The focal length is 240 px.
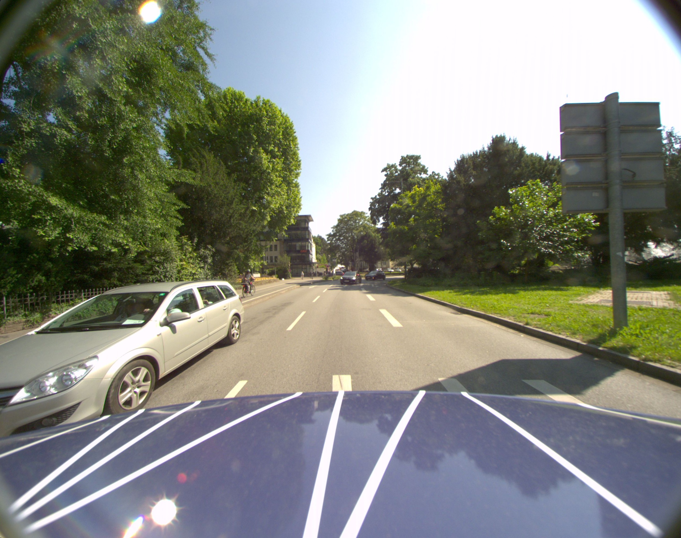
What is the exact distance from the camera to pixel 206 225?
17.8 metres

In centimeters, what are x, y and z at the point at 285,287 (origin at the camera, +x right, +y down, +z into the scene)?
(-562, 159, 2367)

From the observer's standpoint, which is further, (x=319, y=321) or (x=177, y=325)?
(x=319, y=321)

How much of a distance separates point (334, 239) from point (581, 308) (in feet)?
243

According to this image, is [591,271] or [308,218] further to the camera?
[308,218]

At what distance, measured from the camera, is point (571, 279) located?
51.2 ft

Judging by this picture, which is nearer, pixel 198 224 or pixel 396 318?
pixel 396 318

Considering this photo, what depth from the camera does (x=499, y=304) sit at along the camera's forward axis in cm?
891

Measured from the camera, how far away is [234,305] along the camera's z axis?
224 inches

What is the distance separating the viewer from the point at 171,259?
1414 cm

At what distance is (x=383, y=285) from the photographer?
85.7ft

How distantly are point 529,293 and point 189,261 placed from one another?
18605mm

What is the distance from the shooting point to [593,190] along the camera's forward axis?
5.06 meters

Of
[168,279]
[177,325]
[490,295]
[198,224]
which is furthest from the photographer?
[198,224]

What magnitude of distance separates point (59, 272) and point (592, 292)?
827 inches

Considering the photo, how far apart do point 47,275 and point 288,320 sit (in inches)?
302

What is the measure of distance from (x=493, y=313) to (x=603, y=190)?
4064 mm

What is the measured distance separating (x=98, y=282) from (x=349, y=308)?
36.5 ft

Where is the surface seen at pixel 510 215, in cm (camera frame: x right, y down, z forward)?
(1032, -342, 1467)

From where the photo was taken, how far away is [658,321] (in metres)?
5.58

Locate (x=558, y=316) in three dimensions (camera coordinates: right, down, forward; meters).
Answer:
(6.18, 1.28, 6.82)

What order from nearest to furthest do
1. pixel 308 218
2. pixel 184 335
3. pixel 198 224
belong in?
pixel 184 335 → pixel 198 224 → pixel 308 218

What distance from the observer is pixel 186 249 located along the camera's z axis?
14.9m
